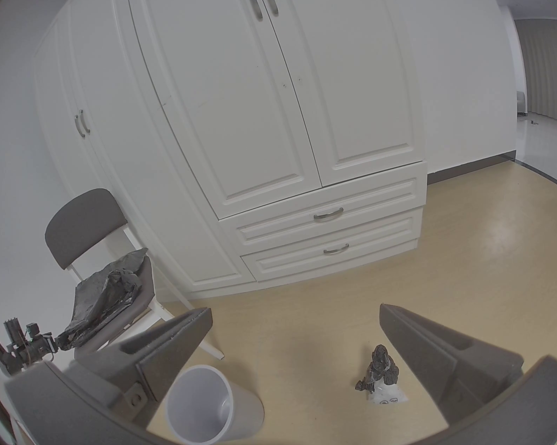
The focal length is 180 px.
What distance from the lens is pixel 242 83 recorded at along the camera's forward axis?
43.5cm

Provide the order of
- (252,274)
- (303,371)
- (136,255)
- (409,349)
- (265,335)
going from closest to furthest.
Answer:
(409,349) < (303,371) < (136,255) < (265,335) < (252,274)

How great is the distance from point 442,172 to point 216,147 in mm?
1494

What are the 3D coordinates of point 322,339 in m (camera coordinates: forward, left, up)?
(0.598, -0.158, -0.435)

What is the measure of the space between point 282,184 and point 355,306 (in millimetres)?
550

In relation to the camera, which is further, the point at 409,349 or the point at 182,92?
the point at 182,92

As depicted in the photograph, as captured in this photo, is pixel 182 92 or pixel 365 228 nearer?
pixel 182 92

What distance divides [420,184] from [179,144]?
2.803ft

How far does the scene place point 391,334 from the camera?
0.246 feet

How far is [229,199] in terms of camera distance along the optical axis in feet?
2.080

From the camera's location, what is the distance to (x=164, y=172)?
1.905 feet

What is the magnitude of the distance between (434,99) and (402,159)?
0.827 meters

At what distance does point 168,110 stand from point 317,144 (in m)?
0.486

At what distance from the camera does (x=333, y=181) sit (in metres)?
0.584

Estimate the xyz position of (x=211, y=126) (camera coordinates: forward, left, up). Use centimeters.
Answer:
(50.3, 20.8, 28.9)

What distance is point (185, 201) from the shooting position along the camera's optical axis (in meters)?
0.641

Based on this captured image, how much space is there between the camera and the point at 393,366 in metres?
0.326

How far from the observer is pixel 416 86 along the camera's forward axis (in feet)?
1.276

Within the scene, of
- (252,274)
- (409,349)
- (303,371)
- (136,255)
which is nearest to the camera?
(409,349)

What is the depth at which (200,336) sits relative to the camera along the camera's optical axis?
78 mm

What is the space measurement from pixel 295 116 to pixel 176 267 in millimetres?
851

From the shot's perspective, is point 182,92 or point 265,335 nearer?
point 182,92

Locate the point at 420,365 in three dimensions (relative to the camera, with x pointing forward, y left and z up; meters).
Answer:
(0.049, -0.056, -0.059)
